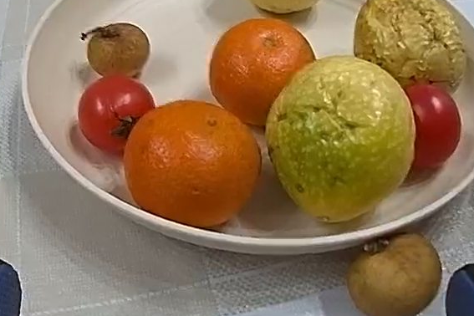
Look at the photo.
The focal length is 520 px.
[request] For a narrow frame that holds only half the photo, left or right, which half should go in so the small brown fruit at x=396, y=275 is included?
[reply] right
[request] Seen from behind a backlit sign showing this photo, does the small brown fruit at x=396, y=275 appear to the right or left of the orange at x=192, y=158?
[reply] left
